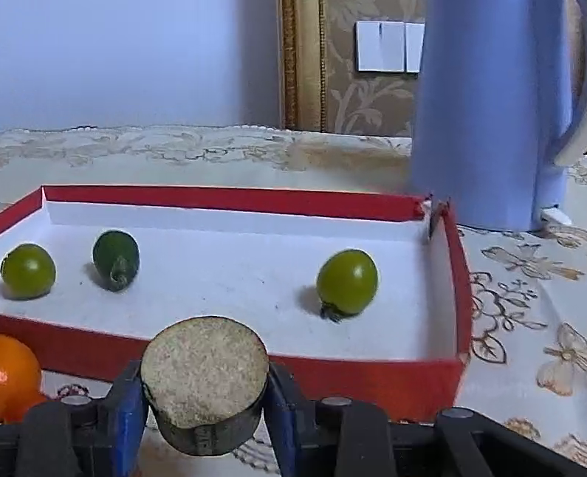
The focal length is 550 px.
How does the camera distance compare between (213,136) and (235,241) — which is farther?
(213,136)

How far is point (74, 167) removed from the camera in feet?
1.88

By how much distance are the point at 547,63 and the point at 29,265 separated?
399 mm

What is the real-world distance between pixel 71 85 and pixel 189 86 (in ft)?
0.78

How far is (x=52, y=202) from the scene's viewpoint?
42.6cm

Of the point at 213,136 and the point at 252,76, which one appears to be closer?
the point at 213,136

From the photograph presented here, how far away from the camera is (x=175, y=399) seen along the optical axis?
0.393ft

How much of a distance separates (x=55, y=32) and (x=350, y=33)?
566mm

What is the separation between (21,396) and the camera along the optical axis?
0.700 ft

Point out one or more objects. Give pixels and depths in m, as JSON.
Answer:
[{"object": "red box", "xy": [100, 351], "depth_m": 0.243}, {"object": "dark green fruit", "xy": [117, 260], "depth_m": 0.326}, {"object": "blue kettle", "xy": [500, 83], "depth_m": 0.396}, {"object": "dark skin", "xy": [204, 385], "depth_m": 0.123}]

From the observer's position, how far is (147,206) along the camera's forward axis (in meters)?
0.42

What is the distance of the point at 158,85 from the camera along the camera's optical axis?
1.02m

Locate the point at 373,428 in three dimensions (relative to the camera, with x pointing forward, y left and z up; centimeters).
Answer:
(8.7, -1.4, -3.1)

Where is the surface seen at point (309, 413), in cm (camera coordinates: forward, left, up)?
(10.2, -0.4, -3.3)

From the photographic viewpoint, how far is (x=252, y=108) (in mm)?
1054

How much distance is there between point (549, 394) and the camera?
9.76 inches

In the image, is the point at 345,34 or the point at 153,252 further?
the point at 345,34

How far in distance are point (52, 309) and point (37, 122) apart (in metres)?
0.85
